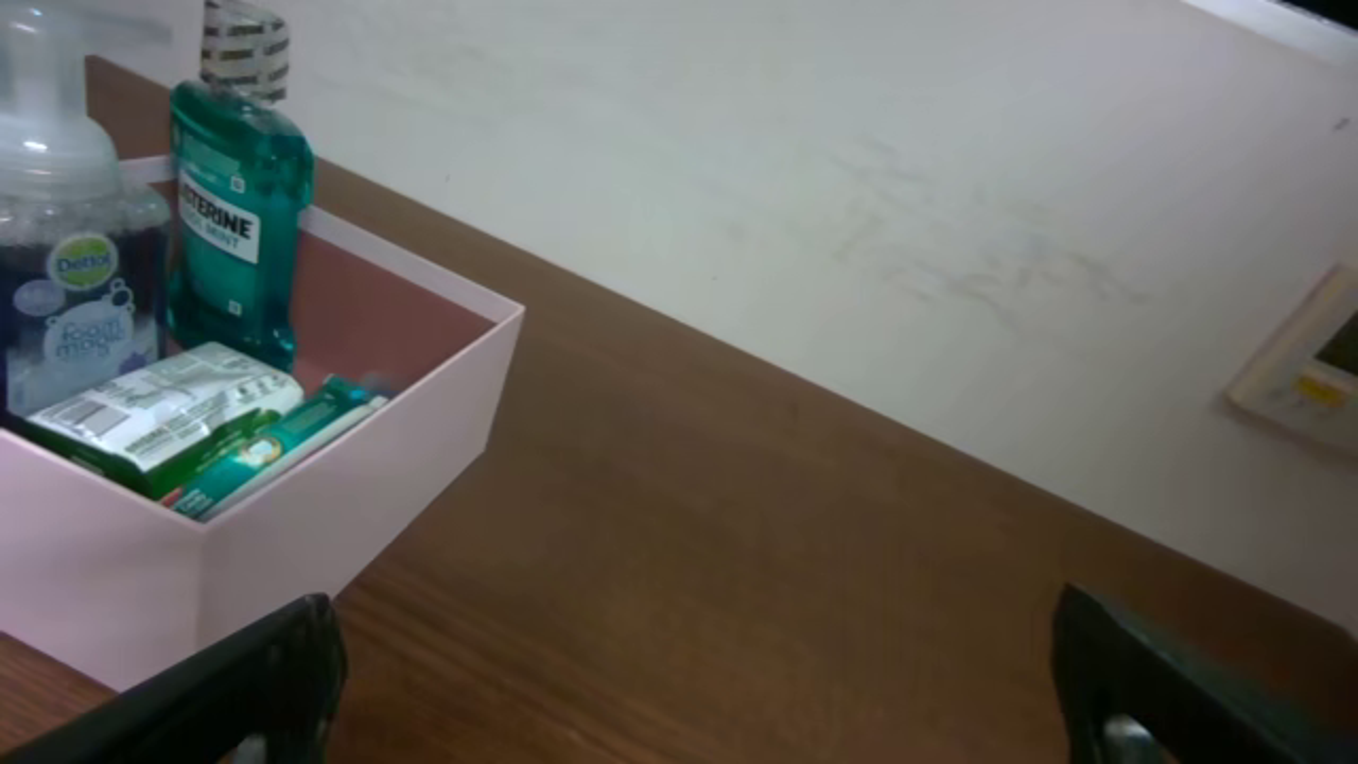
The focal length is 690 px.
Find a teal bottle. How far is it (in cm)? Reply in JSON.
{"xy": [242, 151], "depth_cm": 29.6}
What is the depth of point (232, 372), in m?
0.316
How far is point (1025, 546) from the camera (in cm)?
52.2
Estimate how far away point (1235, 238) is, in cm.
50.6
